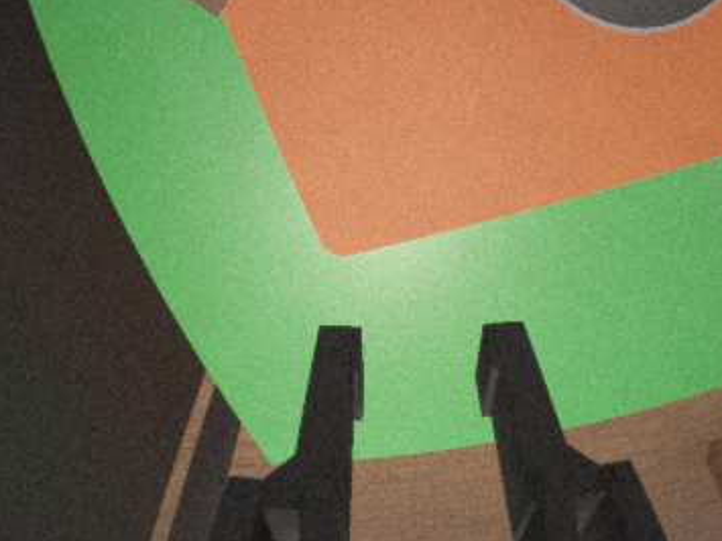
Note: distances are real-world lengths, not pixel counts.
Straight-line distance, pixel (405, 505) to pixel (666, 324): 2.20m.
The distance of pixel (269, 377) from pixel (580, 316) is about 0.27m.
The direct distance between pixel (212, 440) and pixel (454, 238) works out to 1.12m.
